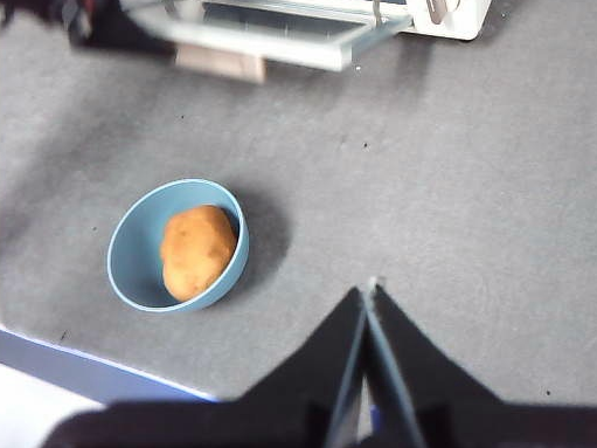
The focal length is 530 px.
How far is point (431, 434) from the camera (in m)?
0.067
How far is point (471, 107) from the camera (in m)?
0.517
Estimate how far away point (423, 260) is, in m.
0.454
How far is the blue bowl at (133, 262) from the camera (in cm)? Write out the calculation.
Physical span ~ 12.2 cm
Opposite edges: (110, 245), (248, 245)
Apparent span = 248 - 110 = 138 px
Distance = focal length * physical span / apparent span = 530 * 12.2 / 138 = 46.9 cm
